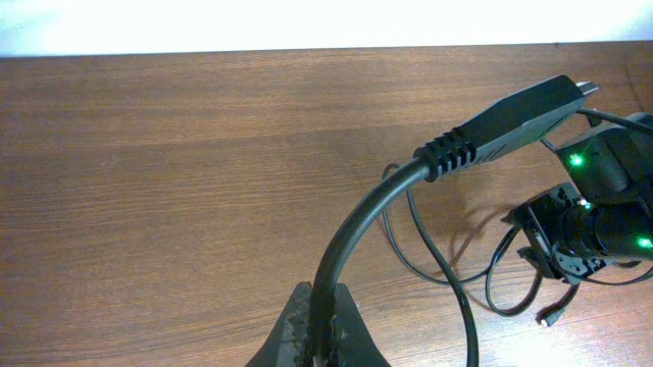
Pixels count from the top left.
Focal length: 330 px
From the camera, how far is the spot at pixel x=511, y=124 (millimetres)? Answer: It's about 98 mm away.
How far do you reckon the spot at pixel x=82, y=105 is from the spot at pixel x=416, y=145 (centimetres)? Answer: roughly 49.9 cm
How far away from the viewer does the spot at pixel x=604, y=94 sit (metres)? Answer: The spot at pixel x=604, y=94 sits about 0.637 m away.
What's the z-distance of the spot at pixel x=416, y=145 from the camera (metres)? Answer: About 0.537 m from the camera.
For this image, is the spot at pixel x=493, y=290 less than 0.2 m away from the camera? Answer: Nope
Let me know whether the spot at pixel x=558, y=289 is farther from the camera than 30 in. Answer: Nope
